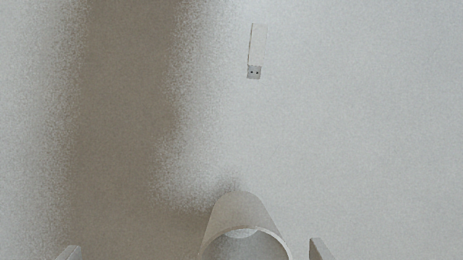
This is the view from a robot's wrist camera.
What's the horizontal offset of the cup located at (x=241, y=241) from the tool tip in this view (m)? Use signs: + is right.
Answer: 0.03
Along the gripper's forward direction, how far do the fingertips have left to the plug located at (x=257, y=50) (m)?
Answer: 0.24
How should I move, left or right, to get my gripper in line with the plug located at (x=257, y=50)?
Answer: right
